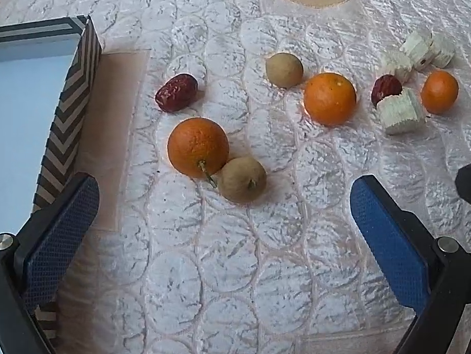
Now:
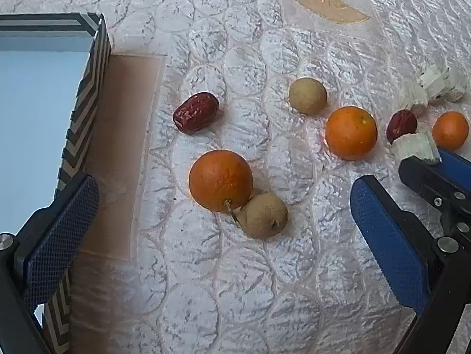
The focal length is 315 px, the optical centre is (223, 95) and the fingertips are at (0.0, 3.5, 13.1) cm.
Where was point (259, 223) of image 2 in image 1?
[234, 182]
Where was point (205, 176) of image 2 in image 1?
[178, 139]
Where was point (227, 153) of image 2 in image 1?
[200, 119]
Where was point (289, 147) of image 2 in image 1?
[269, 118]
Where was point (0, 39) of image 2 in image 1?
[3, 50]
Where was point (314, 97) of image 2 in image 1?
[287, 68]
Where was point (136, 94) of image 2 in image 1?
[123, 84]
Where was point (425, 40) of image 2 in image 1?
[408, 15]
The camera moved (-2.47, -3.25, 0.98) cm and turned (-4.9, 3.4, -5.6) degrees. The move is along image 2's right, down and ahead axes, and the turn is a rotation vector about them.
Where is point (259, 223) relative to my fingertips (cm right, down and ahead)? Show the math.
Match in image 1: (234, 182)
Lens distortion: too large to triangulate
Depth ≈ 14.4 cm
Right of the camera ≈ 1.8 cm
Down from the camera ≈ 6.3 cm
From the fingertips = (right, down, depth) − fingertips = (1.8, 6.3, 14.4) − (0.0, 3.5, 13.1) = (1.8, 2.8, 1.3) cm
If I closed now, would that point be between the fingertips? no
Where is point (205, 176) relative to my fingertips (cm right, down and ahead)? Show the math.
Match in image 1: (178, 139)
Lens distortion: small
Corrected for the turn = (178, 139) rotated by (4.9, -3.4, 5.6) degrees = (156, 107)
Disparity in y = 107 − 176 = -69 px
Pixels from centre = 107 − 95 = 12 px
Depth = (focal length × move down − pixels from centre × move ahead) ÷ disparity = (315 × (-3.25) − 12 × 0.98) ÷ (-69) = (-1023.75 − 11.76) ÷ (-69) = -1035.51 ÷ (-69) = 15.0 cm
Right of the camera = (x − centre x) × depth ÷ focal length = (205 − 223) × 15.0 ÷ 315 = -0.9 cm
Down from the camera = (y − centre y) × depth ÷ focal length = (176 − 95) × 15.0 ÷ 315 = 3.9 cm
From the fingertips = (right, down, depth) − fingertips = (-0.9, 3.9, 15.0) − (0.0, 3.5, 13.1) = (-0.9, 0.4, 1.9) cm
If I closed now, would that point be between the fingertips? no
